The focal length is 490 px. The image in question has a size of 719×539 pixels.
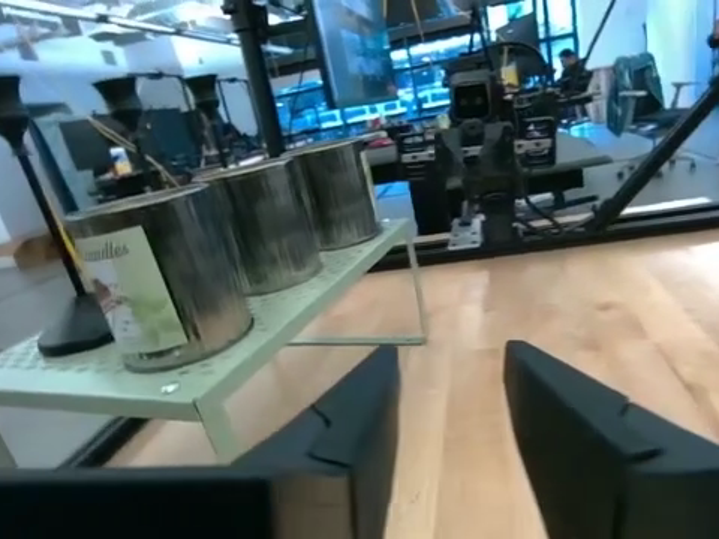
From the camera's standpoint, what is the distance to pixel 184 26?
4990 mm

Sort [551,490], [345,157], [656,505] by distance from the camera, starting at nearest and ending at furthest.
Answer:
[656,505] < [551,490] < [345,157]

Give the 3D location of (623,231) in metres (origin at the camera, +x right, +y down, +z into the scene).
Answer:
(0.393, -0.057, 0.686)

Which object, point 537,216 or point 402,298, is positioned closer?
point 402,298

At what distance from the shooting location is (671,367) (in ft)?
1.247

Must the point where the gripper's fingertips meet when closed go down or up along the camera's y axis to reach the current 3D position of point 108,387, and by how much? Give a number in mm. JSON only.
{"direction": "down", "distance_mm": 40}

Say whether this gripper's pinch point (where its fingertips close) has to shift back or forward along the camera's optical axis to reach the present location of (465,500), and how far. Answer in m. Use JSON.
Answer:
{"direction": "forward", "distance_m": 0.199}

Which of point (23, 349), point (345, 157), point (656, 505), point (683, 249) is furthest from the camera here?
point (683, 249)

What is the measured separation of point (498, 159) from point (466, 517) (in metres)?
0.387

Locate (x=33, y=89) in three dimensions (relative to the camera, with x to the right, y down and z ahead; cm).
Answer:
(-304.4, -169.6, 482.1)

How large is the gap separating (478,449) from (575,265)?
1.232 feet

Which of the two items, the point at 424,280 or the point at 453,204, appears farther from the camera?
the point at 453,204

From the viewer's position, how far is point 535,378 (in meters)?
0.083

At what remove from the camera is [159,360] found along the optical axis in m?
0.266

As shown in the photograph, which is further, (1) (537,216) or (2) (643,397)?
(1) (537,216)

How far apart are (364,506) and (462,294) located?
57.7 cm

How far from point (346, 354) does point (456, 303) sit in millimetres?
158

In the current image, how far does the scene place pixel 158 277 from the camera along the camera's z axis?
0.845ft

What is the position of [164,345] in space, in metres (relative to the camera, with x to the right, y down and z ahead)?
(-0.102, 0.040, 0.263)

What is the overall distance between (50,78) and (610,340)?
5737mm

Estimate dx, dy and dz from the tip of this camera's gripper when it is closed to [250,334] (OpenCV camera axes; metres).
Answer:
(-0.084, 0.019, 0.190)

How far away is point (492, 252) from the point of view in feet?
2.417

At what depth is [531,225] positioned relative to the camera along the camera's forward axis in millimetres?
741

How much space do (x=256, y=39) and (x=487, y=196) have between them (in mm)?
736

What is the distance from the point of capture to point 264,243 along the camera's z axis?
354 mm

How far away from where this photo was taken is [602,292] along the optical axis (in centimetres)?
53.8

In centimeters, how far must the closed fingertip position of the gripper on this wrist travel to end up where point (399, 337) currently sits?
44.1
